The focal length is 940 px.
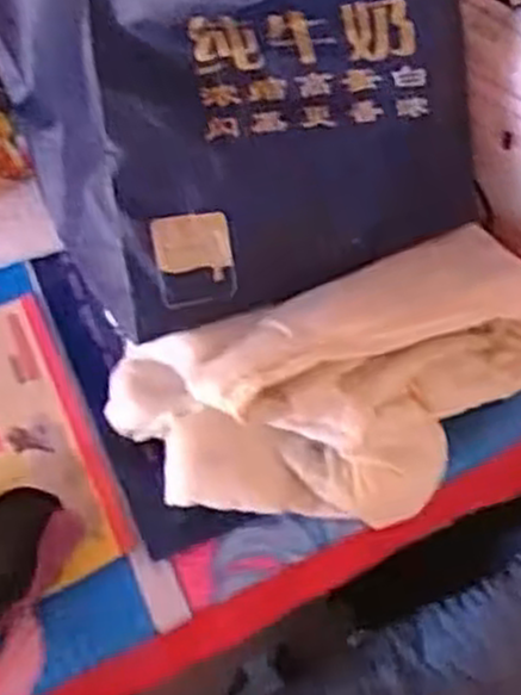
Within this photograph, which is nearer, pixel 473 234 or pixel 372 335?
pixel 372 335

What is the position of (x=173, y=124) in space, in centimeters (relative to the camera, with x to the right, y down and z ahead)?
(-5.4, -14.0, 58.5)

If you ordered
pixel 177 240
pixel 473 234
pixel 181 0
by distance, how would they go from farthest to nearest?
1. pixel 473 234
2. pixel 177 240
3. pixel 181 0

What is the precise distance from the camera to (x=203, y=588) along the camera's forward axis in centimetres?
63.5

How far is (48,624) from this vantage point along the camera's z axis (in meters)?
0.633

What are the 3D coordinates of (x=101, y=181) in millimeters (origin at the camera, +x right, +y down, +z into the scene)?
(-100, -107, 609)

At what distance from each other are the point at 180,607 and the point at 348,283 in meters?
0.232

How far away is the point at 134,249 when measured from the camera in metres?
0.616

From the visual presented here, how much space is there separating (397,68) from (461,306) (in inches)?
6.26

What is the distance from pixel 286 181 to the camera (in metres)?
0.601

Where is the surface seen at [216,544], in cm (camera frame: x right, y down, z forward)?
(-2.6, 12.4, 63.6)

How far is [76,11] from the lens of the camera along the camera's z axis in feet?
1.924

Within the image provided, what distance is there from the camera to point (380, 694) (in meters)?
0.752

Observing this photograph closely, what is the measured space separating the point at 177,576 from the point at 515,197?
14.09 inches

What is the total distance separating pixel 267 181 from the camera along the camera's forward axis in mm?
599

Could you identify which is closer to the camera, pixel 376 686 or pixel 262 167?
pixel 262 167

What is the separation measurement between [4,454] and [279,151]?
0.978 feet

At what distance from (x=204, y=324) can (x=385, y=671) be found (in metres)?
0.319

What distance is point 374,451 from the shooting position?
60.6 cm

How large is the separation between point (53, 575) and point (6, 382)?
0.168 metres

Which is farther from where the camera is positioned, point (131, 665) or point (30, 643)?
point (131, 665)

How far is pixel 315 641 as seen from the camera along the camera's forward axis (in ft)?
3.112

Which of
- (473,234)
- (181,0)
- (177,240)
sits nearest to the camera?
(181,0)
